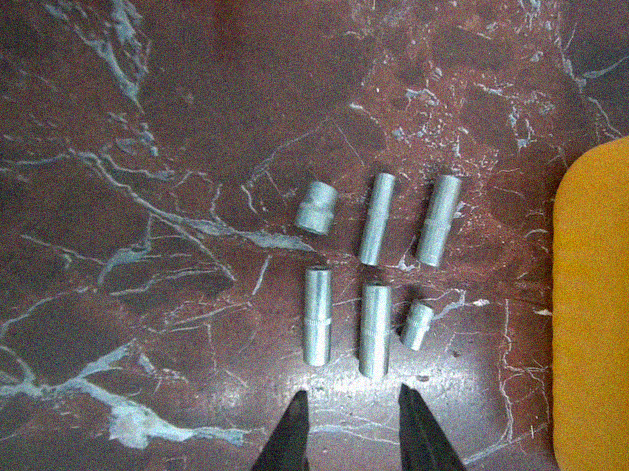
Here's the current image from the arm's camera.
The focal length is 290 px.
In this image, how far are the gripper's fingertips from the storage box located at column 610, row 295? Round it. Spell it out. Fourteen centimetres
